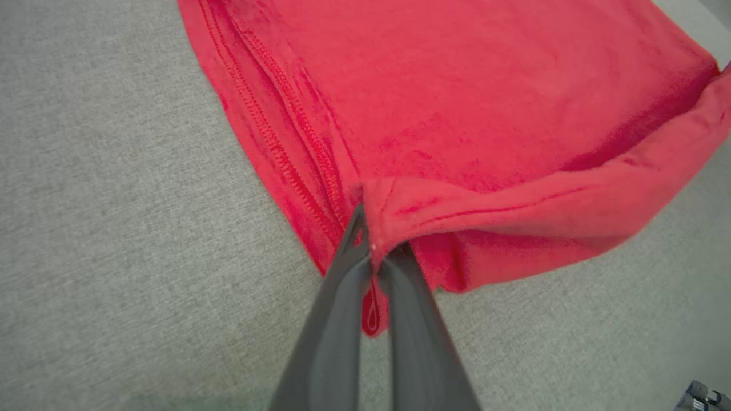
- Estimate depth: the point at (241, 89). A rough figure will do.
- 14 centimetres
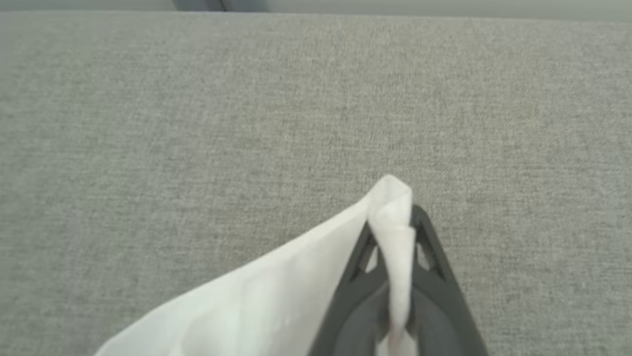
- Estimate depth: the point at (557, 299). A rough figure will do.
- 13 centimetres
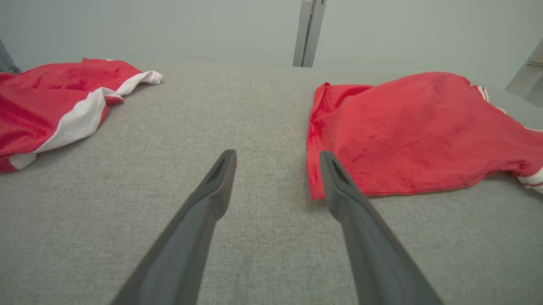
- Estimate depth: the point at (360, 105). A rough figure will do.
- 24 centimetres
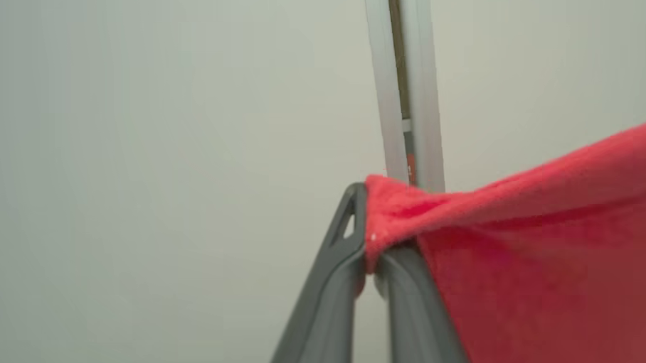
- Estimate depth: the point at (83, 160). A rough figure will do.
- 40 centimetres
